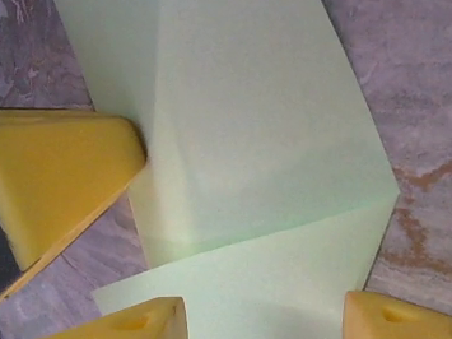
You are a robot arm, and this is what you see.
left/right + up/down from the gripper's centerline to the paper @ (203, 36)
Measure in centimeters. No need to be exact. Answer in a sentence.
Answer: The gripper is lined up with the paper @ (203, 36) once it moves 1 centimeter to the left and 4 centimeters up.
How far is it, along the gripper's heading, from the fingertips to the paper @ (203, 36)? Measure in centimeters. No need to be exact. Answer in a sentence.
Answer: To be level with the paper @ (203, 36), the gripper must still advance 4 centimeters.
